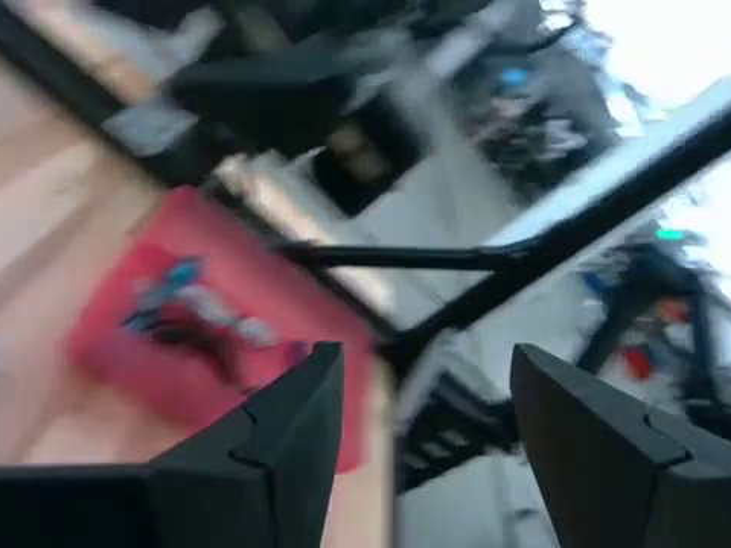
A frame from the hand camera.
est. distance the pink bin at (124, 311) to point (445, 378) (cm) ... 49.3
point (664, 177) camera depth (cm) ... 46.6
point-to-point distance point (230, 445)–point (143, 285) (cm) ... 44.0
